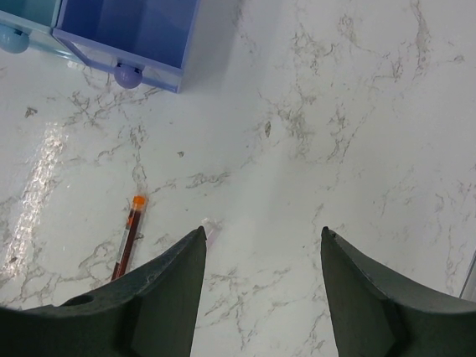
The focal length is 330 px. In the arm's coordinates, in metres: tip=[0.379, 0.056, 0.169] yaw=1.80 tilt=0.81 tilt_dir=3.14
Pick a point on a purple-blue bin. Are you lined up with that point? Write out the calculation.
Purple-blue bin: at (129, 33)
Going straight down, the gripper lands at: (223, 200)
Offset right in the picture ≈ -0.075 m
Offset up in the picture ≈ 0.138 m
Picture right, in the arm's axes = (cos(yaw), sin(yaw)) = (cos(1.80), sin(1.80)) = (-0.227, 0.974)
Picture up, in the arm's axes = (-sin(yaw), cos(yaw)) = (-0.974, -0.227)
Move = offset right * picture right + offset up * picture up = -0.075 * (-0.227, 0.974) + 0.138 * (-0.974, -0.227) = (-0.117, -0.104) m
Goal = tip + move = (0.379, 0.056) + (-0.117, -0.104) = (0.262, -0.048) m
Length of the move = sqrt((-0.117)^2 + (-0.104)^2) = 0.157 m
Lined up (within 0.02 m)? 0.157 >= 0.02, so no
